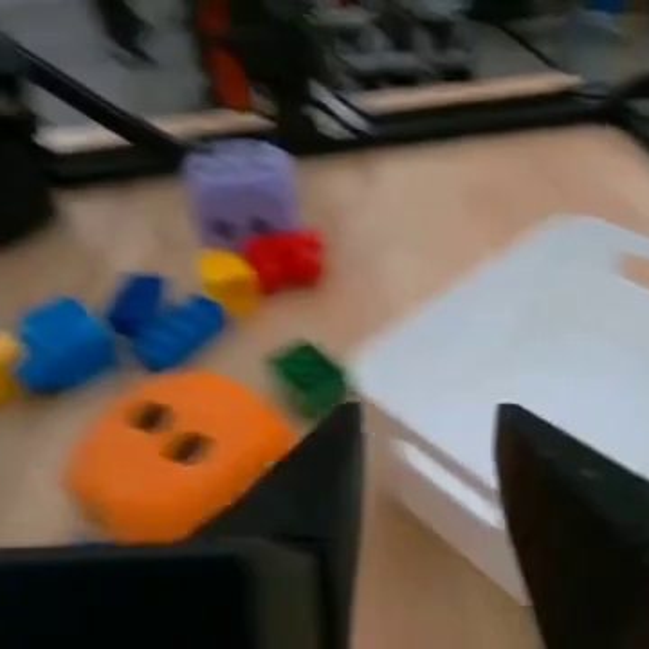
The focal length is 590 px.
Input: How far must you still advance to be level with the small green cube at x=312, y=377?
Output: ~224 mm
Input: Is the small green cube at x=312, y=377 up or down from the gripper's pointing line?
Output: Down
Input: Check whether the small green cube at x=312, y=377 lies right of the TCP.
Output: No
